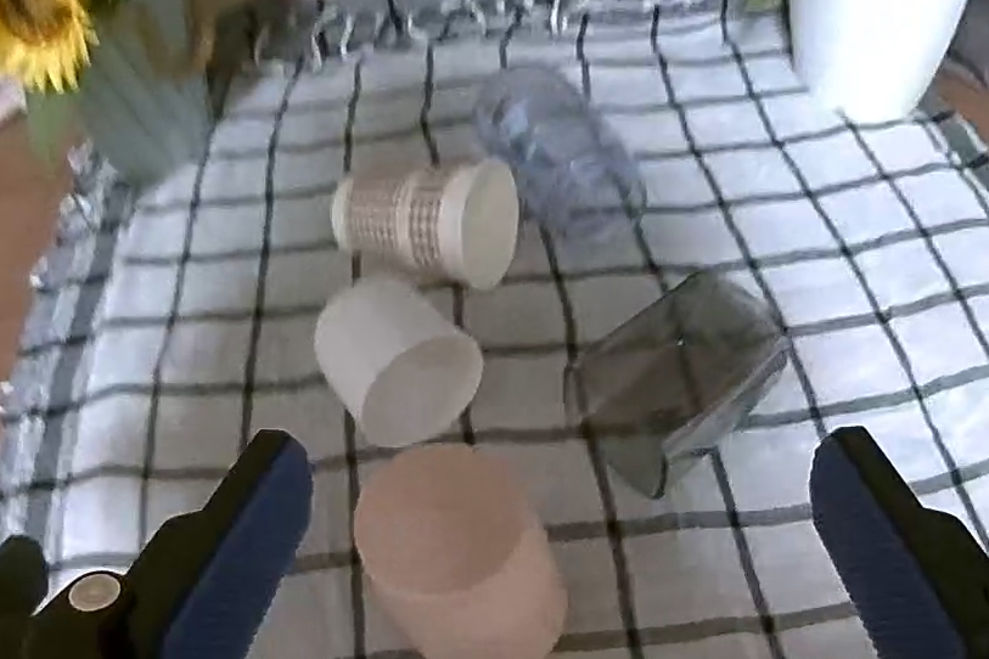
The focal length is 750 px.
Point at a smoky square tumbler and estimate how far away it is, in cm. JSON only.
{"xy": [684, 379], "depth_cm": 35.4}
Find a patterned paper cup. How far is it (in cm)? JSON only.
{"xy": [428, 218], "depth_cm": 39.3}
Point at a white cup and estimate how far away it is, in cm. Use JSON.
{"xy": [397, 364], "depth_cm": 32.4}
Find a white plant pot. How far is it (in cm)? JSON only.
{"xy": [882, 20], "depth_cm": 45.3}
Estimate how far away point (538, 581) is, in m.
0.243
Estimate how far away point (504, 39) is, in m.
0.610
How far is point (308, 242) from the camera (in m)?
0.466
